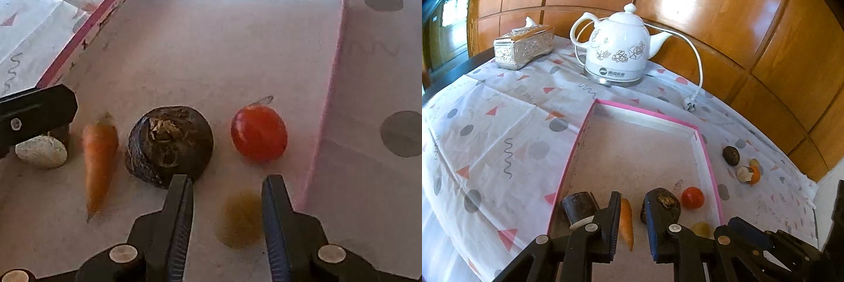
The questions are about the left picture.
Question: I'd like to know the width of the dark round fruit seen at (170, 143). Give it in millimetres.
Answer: Close to 45 mm.

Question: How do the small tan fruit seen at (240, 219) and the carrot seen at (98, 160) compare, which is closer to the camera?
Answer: The closer one is the small tan fruit.

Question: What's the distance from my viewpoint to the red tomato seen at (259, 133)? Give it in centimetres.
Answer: About 17.4 cm from the camera.

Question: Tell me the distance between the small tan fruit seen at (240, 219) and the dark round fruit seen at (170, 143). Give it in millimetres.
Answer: Around 51 mm.

